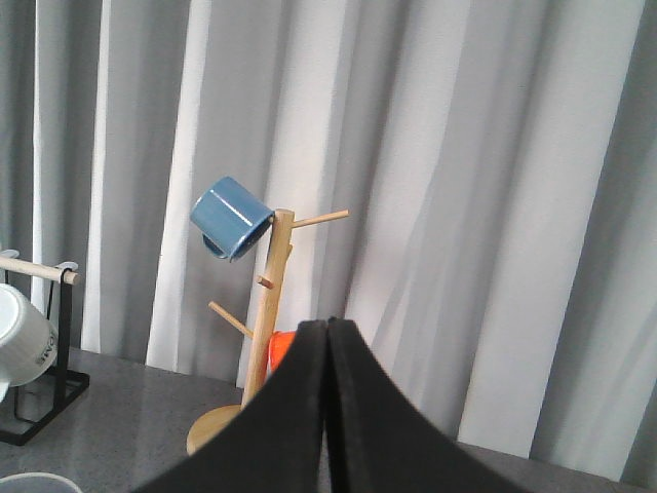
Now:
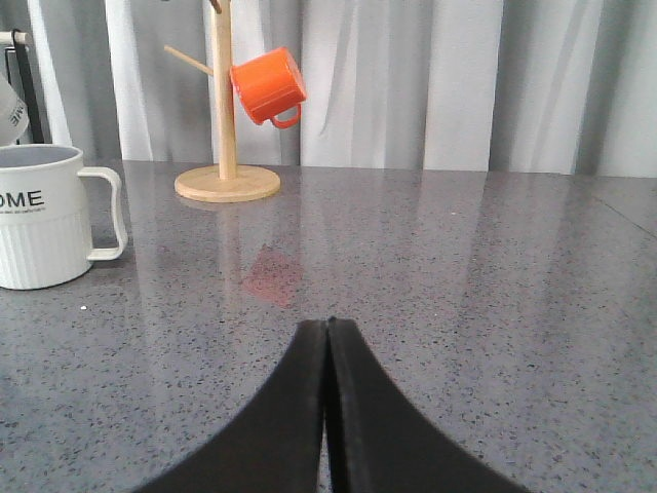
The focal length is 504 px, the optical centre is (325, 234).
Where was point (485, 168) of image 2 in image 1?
[525, 454]
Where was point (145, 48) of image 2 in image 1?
[193, 267]
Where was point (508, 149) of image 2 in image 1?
[554, 436]
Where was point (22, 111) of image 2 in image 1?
[51, 348]
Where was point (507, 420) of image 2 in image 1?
out of view
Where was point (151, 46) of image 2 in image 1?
[199, 265]
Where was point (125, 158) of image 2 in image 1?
[149, 364]
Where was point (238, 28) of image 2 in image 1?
[288, 270]
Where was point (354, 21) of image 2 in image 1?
[406, 287]
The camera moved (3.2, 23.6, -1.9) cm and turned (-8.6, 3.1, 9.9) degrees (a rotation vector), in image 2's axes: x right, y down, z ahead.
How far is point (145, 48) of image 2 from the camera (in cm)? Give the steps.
In image 1: (193, 267)
Lens distortion: small
With the camera's turn undone = (193, 267) rotated by (8.6, -3.1, -9.9) degrees = (165, 216)
Disparity in y = 216 - 48 = 168 px
Pixels from centre = 216 - 234 = -18 px
Depth = (focal length * move down - pixels from centre * move ahead) / disparity = (504 * 23.6 - (-18) * (-1.9)) / 168 = (11894.4 - 34.2) / 168 = 11860.2 / 168 = 70.6 cm
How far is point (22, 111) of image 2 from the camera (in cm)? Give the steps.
In image 1: (51, 348)
Lens distortion: small
With the camera's turn undone = (51, 348) rotated by (8.6, -3.1, -9.9) degrees = (41, 320)
Disparity in y = 320 - 111 = 209 px
Pixels from centre = 320 - 234 = 86 px
Depth = (focal length * move down - pixels from centre * move ahead) / disparity = (504 * 23.6 - 86 * (-1.9)) / 209 = (11894.4 - (-163.4)) / 209 = 12057.8 / 209 = 57.7 cm
